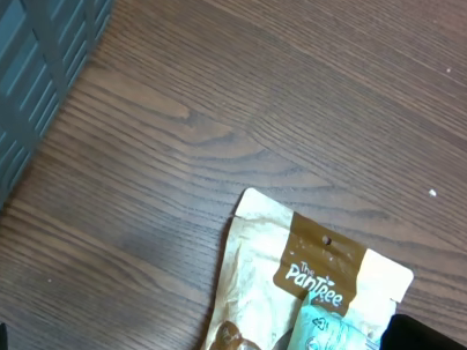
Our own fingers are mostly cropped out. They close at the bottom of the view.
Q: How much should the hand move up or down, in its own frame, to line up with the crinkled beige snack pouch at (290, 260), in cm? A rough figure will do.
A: down 9
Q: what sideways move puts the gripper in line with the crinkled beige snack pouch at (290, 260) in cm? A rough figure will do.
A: right 8
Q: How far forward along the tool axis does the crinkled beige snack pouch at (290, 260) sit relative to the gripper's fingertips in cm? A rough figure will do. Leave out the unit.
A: 16
